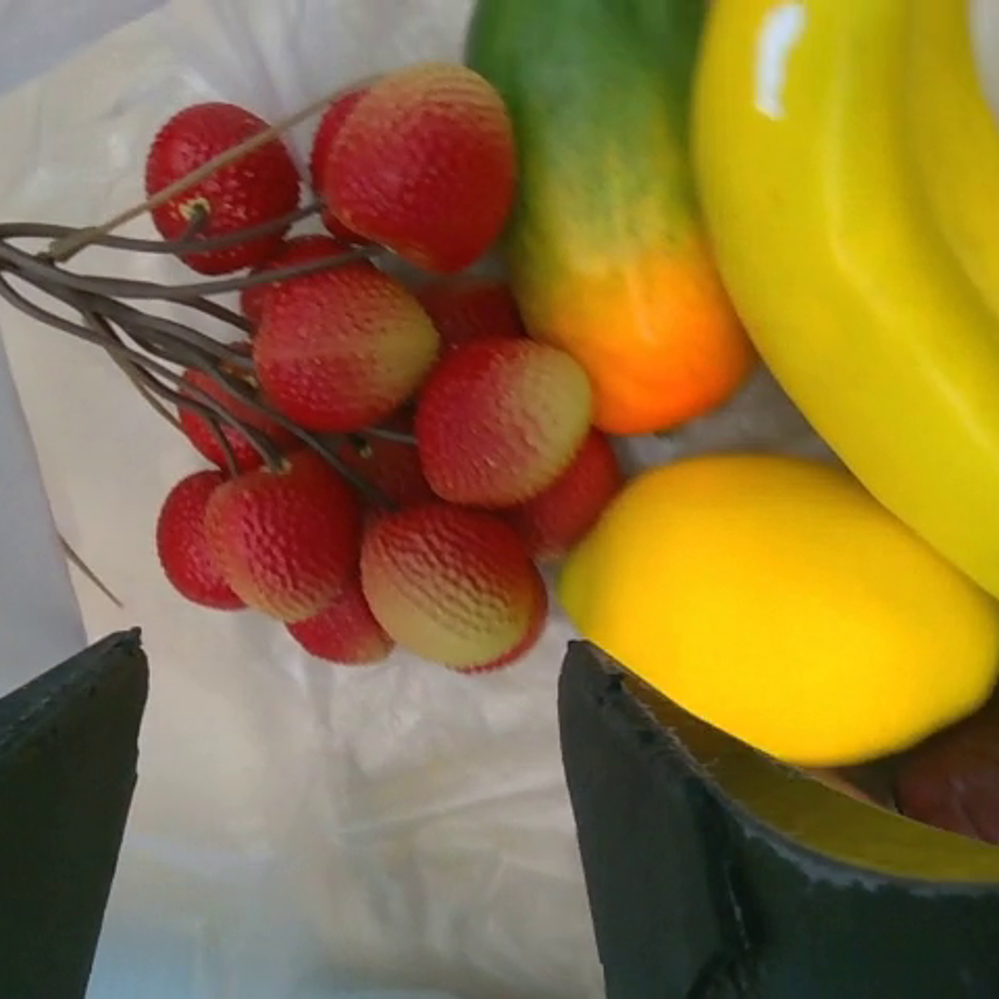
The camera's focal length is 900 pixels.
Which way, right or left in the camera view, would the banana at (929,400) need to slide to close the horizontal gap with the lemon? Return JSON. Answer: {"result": "left"}
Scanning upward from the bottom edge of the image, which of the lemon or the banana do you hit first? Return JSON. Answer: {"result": "the lemon"}
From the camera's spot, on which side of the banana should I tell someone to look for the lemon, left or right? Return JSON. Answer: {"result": "left"}
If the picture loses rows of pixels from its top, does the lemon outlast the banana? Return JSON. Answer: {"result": "yes"}
